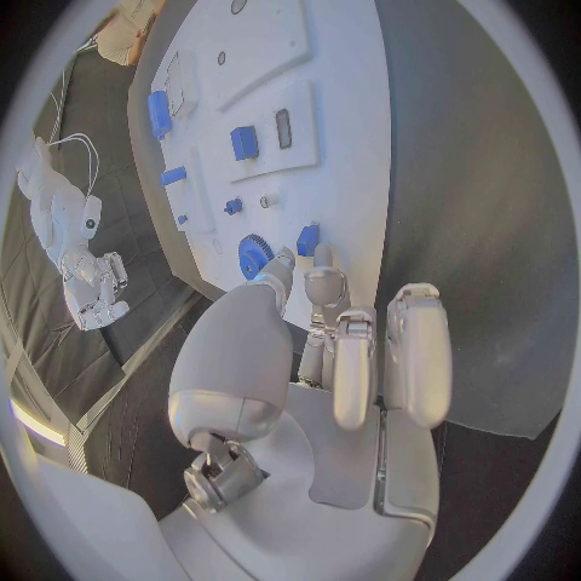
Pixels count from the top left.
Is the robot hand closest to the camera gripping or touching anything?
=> It doesn't appear to be gripping anything, though its fingertips are close to some blue parts on the table.
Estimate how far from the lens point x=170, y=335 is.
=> About 101 cm
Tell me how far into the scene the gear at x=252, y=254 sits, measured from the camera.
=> About 19 cm
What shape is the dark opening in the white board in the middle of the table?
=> It is a long, narrow rectangle.
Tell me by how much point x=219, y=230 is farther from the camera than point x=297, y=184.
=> About 10 cm
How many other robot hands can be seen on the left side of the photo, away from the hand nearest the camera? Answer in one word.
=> One
